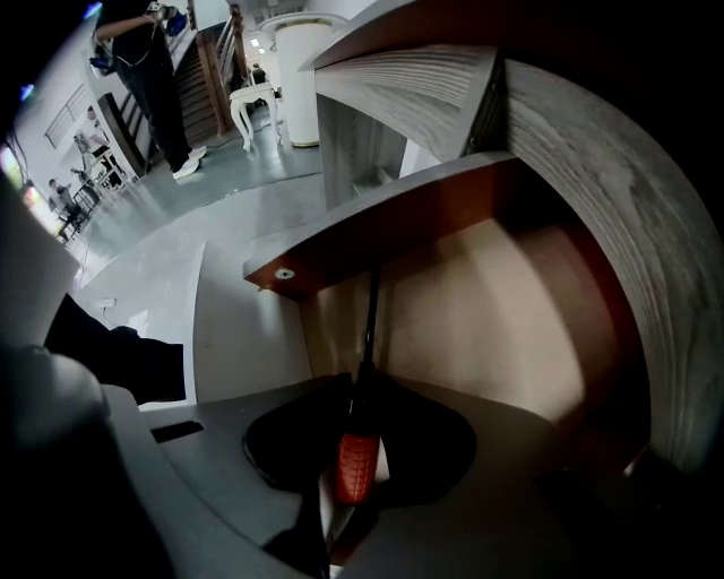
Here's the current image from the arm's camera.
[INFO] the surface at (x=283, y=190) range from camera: 63.8 cm
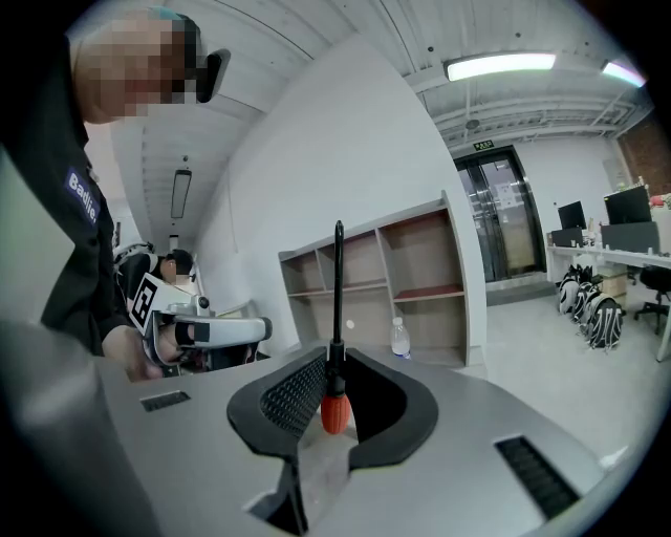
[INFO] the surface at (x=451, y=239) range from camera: 50.2 cm
